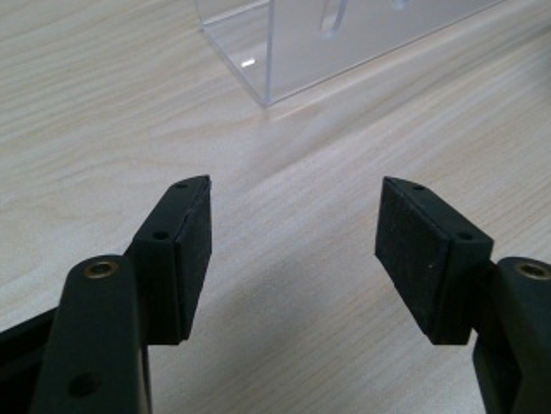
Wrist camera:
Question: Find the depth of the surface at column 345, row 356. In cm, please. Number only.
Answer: 11.9

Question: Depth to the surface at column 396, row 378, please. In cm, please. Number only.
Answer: 11.6

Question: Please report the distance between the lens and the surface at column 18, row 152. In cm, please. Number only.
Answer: 15.1

